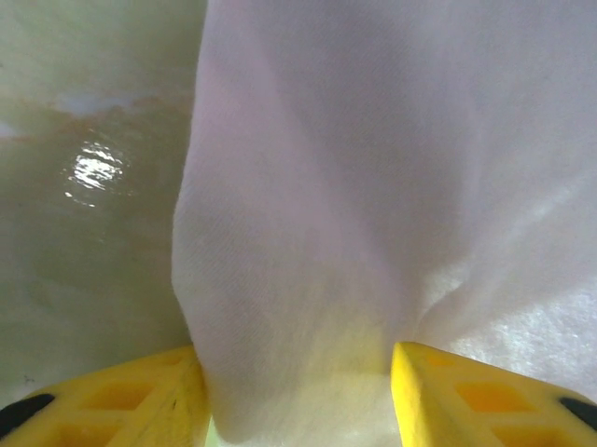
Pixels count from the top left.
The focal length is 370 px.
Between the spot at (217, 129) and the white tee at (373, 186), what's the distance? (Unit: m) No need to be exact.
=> Approximately 0.03m
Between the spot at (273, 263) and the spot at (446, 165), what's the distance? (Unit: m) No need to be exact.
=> Approximately 0.04m
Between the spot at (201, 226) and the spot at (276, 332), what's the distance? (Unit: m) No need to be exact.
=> Approximately 0.03m
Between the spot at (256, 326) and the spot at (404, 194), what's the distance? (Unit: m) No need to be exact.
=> Approximately 0.04m
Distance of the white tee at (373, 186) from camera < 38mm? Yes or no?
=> No
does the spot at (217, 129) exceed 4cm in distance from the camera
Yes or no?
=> Yes
